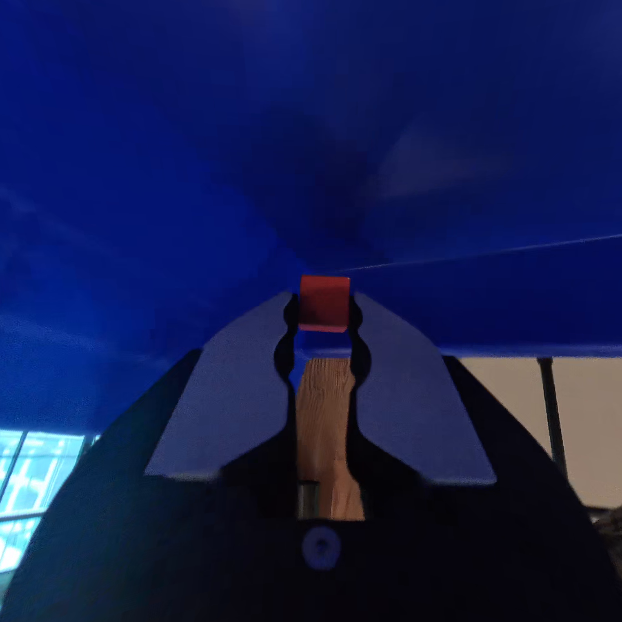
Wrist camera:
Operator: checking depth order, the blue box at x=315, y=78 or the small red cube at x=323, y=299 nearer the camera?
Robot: blue box
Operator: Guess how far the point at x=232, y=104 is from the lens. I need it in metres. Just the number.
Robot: 0.106
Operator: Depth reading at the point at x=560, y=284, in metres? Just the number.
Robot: 0.138
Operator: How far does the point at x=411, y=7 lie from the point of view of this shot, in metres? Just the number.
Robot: 0.077
